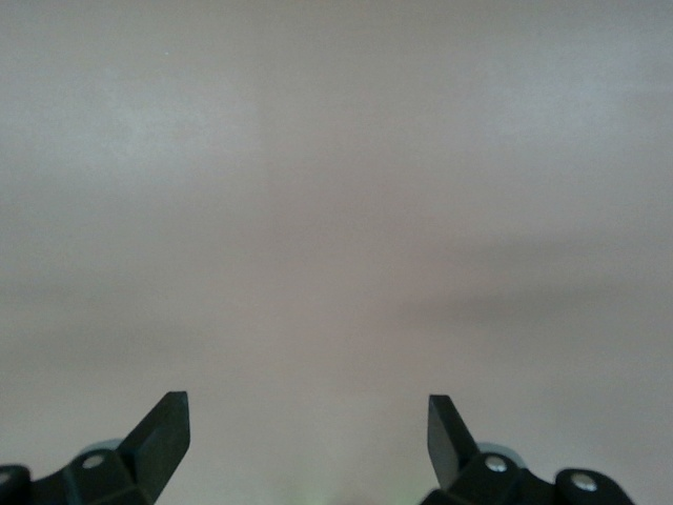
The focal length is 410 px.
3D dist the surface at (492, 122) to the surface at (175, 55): 41.3 centimeters
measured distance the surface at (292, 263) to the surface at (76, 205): 30.5 centimeters
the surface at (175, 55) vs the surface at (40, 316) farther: the surface at (40, 316)
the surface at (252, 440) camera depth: 62.8 centimeters
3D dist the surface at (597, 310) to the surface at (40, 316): 80.3 centimeters
